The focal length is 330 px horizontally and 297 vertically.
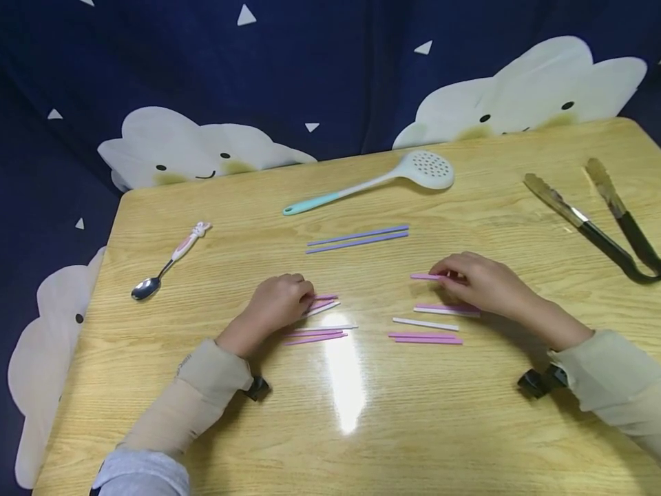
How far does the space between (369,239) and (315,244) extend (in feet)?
0.298

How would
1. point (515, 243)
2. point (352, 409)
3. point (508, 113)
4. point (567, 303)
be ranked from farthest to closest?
1. point (508, 113)
2. point (515, 243)
3. point (567, 303)
4. point (352, 409)

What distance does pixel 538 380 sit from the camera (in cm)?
38.0

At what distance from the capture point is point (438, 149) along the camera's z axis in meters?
0.628

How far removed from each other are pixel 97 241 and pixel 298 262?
381 millimetres

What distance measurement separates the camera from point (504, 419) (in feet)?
1.339

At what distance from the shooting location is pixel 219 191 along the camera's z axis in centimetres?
64.5

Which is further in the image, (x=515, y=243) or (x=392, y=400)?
(x=515, y=243)

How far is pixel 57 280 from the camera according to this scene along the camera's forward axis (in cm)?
47.9

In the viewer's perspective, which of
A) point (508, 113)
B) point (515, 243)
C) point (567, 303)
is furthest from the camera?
point (508, 113)

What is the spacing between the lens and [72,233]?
51.9 cm

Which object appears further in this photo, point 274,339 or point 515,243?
point 515,243

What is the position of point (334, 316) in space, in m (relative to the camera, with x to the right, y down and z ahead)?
(0.005, 0.112, 0.490)

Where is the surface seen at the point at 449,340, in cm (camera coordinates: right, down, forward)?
(16.0, 13.8, 46.1)

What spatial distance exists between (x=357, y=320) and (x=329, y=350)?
6.1 centimetres

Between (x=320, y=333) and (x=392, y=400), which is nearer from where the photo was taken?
(x=392, y=400)

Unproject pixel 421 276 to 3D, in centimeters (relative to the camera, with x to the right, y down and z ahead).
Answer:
(11.9, 4.1, 44.7)

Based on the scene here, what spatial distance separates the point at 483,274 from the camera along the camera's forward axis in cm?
39.3

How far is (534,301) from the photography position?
37.4cm

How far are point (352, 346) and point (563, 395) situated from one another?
0.818 feet

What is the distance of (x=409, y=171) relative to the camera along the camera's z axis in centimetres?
57.0

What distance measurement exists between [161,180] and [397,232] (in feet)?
1.606

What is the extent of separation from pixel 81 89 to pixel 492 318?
0.713 metres
